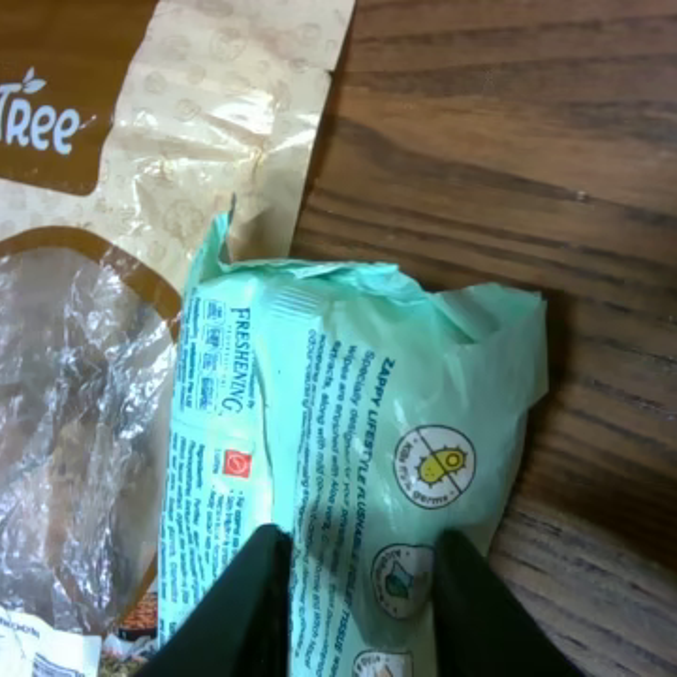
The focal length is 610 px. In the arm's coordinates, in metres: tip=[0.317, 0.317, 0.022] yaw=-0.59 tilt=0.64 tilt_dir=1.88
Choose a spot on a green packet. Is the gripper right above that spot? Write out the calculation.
Green packet: pixel (360, 382)
Going straight down, the gripper lands at: (378, 557)
Offset right in the picture ≈ -0.003 m
Offset up in the picture ≈ 0.027 m
Picture right, in the arm's axes = (cos(yaw), sin(yaw)) = (cos(-0.59), sin(-0.59)) = (0.831, -0.556)
Picture up, in the arm's axes = (-sin(yaw), cos(yaw)) = (0.556, 0.831)
Move = offset right * picture right + offset up * picture up = -0.003 * (0.831, -0.556) + 0.027 * (0.556, 0.831) = (0.013, 0.024) m
Target = tip + move = (0.317, 0.317) + (0.013, 0.024) = (0.330, 0.341) m
Distance to move = sqrt(0.013^2 + 0.024^2) = 0.027 m
Lined up (within 0.02 m)? 0.027 >= 0.02, so no
